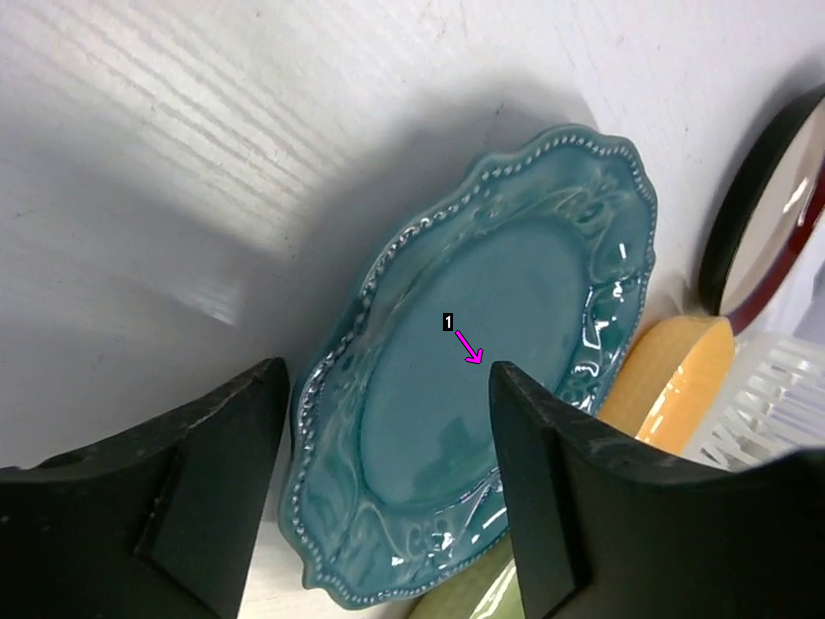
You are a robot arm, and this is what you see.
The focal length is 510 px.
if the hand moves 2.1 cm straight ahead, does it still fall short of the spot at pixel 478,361 Yep
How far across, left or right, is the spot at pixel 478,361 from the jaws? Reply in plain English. To be in line with the spot at pixel 478,361, the fingertips should slide 3.6 cm right.
